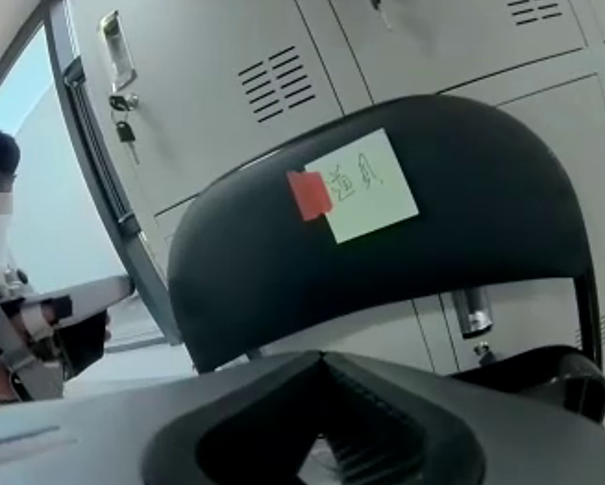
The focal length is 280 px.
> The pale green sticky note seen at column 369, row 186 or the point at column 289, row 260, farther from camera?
The point at column 289, row 260.
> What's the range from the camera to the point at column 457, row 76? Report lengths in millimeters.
215 mm.
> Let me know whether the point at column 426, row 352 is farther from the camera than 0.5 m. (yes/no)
No.
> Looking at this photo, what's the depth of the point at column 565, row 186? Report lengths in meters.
0.173 m.
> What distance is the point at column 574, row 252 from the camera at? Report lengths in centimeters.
17.7 cm.
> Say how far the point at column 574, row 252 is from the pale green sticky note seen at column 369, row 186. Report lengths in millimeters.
191 mm.
